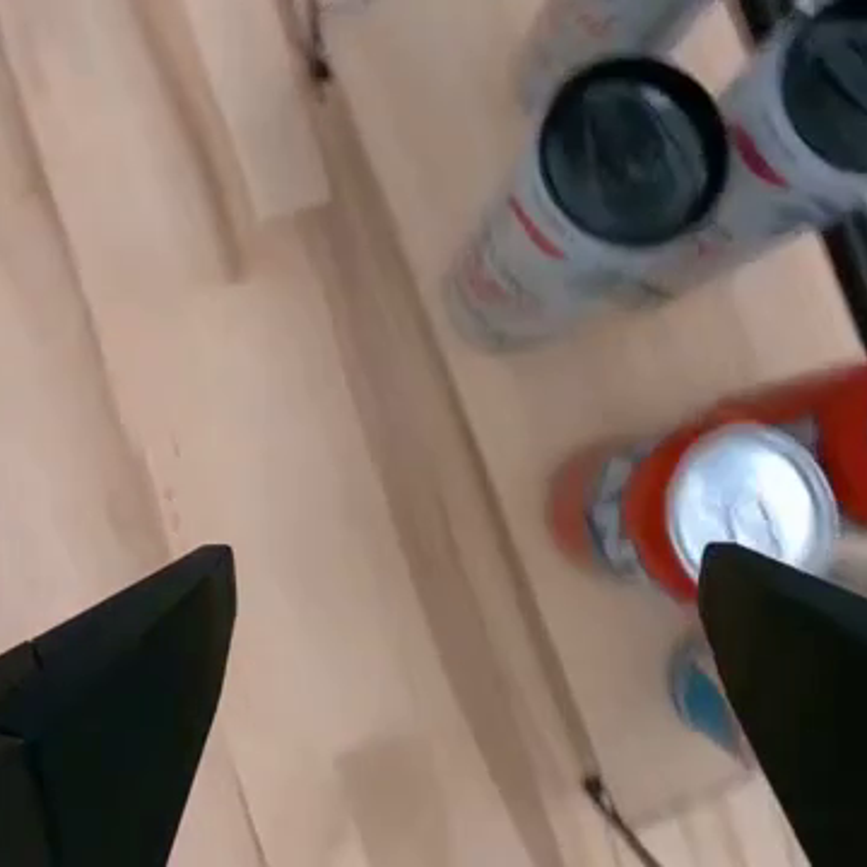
Q: With fingers that open to 1.4 inches, is the black lid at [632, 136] too wide for the gripper to close around it? Return JSON.
A: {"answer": true}
Q: For the black lid to end up horizontally centred in the image, which way sideways does it need to move? Return JSON.
A: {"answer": "left"}
